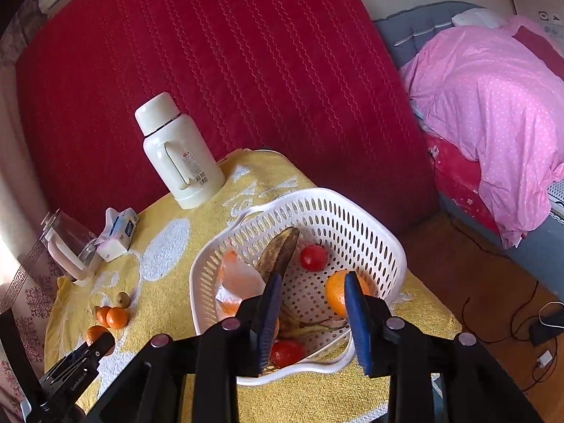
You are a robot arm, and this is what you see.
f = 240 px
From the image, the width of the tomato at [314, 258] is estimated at 29 mm.
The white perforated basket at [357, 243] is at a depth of 221 mm.
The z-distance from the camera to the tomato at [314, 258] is 246 mm.
